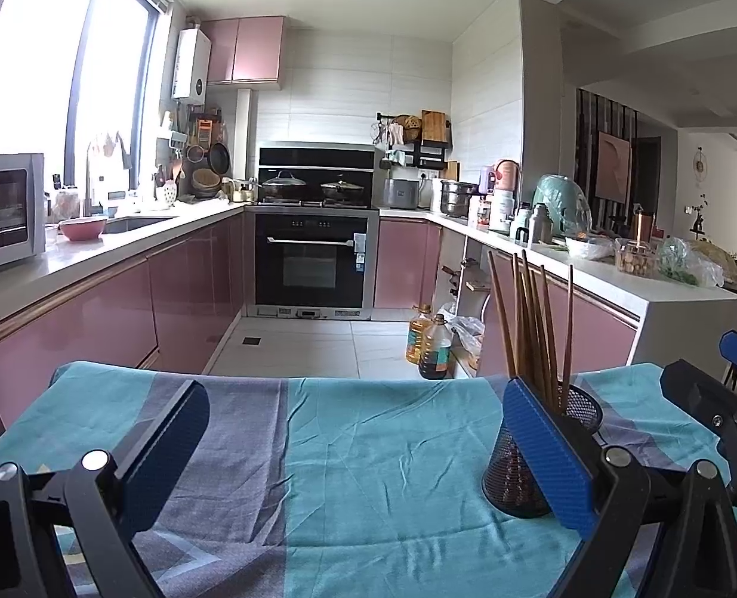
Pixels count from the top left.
From the lens, the spot at (276, 256) is about two hundred forty-seven centimetres away.
In terms of distance to the camera, between the spot at (104, 436) and the spot at (574, 455) the larger belongs to the spot at (104, 436).
The actual distance between the spot at (183, 75) and the spot at (104, 436) is close to two hundred fifty-four centimetres.
Checking the spot at (583, 117) against the spot at (327, 2), the one with less depth is the spot at (327, 2).
In this image, the depth of the spot at (54, 260) is roughly sixty-one centimetres.
The picture puts the spot at (183, 75) at a depth of one hundred ninety-three centimetres.
